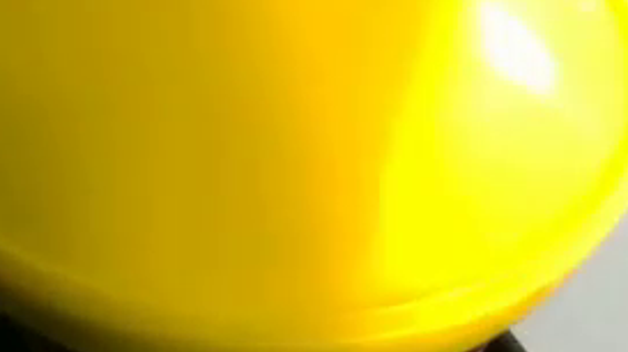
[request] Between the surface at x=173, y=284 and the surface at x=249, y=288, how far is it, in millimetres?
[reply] roughly 5 mm
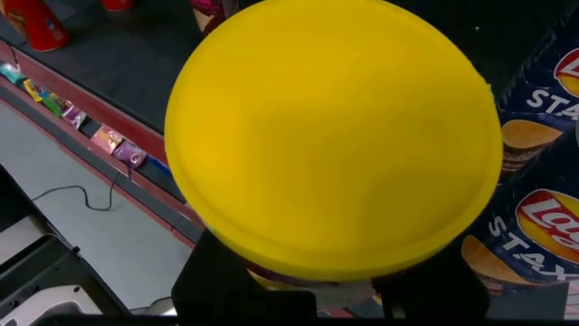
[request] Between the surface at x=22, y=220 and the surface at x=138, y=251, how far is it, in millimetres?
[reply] roughly 917 mm
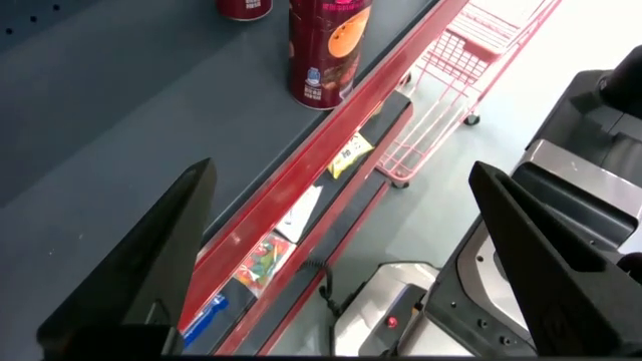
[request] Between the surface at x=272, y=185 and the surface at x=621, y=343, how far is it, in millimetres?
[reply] roughly 248 mm
